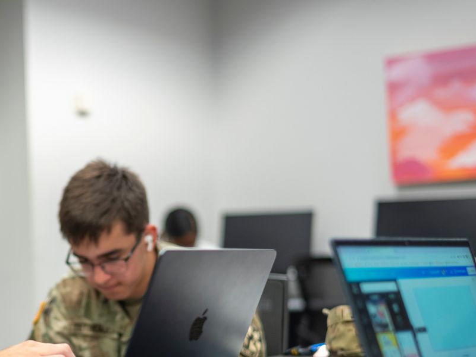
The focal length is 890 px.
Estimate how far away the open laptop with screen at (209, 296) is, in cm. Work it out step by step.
Endpoints: (124, 356), (275, 251)
Physical size ≈ 30.3 cm
Size in the image = sqrt((275 - 124)^2 + (356 - 251)^2) = 184 px
Distance from the camera = focal length * physical size / size in the image = 890 * 30.3 / 184 = 146.6 cm
